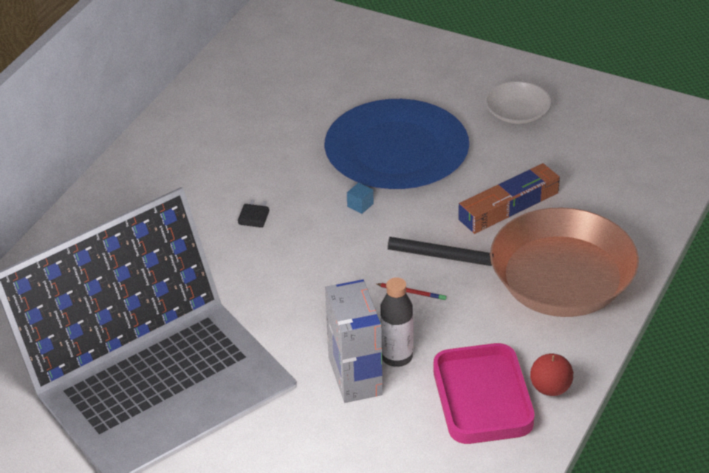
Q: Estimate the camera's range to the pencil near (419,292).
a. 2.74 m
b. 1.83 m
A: a
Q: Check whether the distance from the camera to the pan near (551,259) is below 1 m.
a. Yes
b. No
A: b
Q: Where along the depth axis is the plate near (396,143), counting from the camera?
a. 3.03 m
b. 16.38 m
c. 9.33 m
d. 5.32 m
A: a
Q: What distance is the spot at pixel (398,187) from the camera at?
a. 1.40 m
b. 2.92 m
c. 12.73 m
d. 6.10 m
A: b
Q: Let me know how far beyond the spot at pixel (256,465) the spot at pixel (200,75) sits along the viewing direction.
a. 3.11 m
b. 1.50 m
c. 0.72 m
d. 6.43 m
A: c
